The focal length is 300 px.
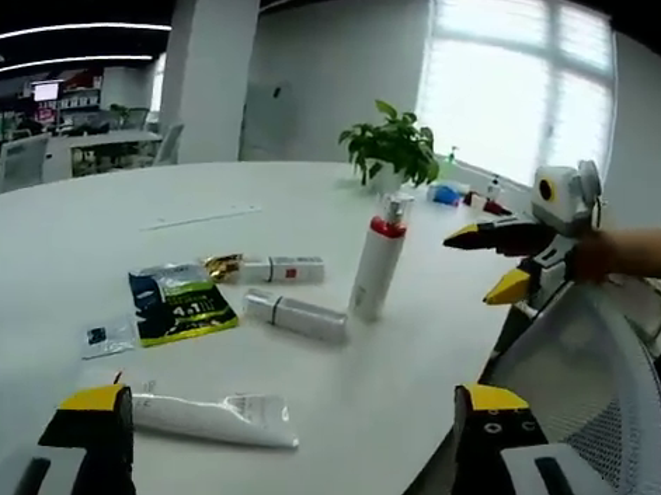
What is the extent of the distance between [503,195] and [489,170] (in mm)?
842

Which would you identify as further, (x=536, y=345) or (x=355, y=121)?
(x=355, y=121)

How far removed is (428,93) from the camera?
7.750 ft

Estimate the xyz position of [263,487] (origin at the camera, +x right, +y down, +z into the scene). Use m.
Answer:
(-0.044, 0.179, 0.164)

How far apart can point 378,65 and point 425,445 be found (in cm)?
311.1

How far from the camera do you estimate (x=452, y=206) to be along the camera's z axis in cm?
126.2

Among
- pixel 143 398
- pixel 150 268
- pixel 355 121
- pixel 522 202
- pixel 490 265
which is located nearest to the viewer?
pixel 143 398

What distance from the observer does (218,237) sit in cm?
52.8

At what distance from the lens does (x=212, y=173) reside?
0.995 m

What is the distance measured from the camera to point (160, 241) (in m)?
0.467

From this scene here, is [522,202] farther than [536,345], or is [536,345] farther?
[522,202]

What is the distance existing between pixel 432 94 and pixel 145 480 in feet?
9.574

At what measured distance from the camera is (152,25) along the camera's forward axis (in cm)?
328.9

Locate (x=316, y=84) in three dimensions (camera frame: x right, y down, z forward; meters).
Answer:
(-0.114, -1.883, 3.069)

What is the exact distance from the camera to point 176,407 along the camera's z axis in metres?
0.185

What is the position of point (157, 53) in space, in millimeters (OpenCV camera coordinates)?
(-3488, -4193, 4500)

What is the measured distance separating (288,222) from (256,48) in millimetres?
4197

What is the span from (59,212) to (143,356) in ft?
1.811

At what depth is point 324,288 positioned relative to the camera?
1.451ft

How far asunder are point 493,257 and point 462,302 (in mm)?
357

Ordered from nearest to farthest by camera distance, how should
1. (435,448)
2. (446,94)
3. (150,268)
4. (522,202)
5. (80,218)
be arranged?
1. (435,448)
2. (150,268)
3. (80,218)
4. (522,202)
5. (446,94)

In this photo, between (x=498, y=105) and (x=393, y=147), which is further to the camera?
(x=498, y=105)

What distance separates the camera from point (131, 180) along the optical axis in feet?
2.590
